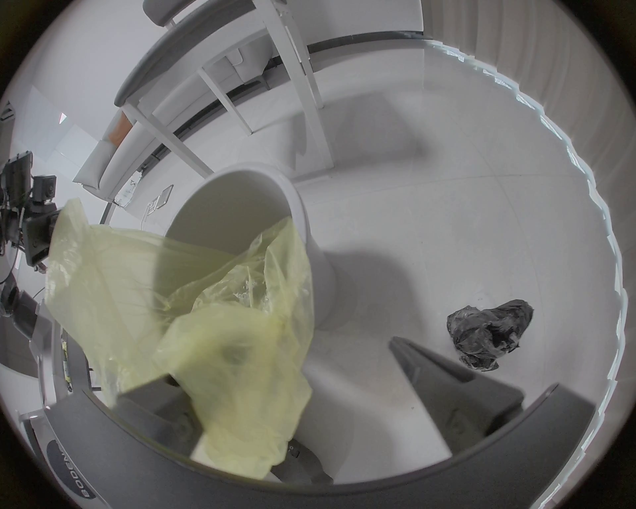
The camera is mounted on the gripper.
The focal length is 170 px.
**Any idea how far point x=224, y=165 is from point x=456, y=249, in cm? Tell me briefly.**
The estimated distance from point x=456, y=249 to point x=224, y=165 is 83.8 cm.

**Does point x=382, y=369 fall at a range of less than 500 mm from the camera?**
Yes.

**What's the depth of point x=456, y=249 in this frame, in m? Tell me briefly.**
From where the picture was taken, point x=456, y=249 is about 0.287 m away.

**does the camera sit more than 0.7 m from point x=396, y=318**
No.

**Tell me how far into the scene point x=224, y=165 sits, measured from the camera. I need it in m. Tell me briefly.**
Point x=224, y=165 sits 0.623 m from the camera.

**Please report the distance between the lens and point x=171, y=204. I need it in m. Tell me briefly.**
The estimated depth of point x=171, y=204 from the camera is 0.691 m.

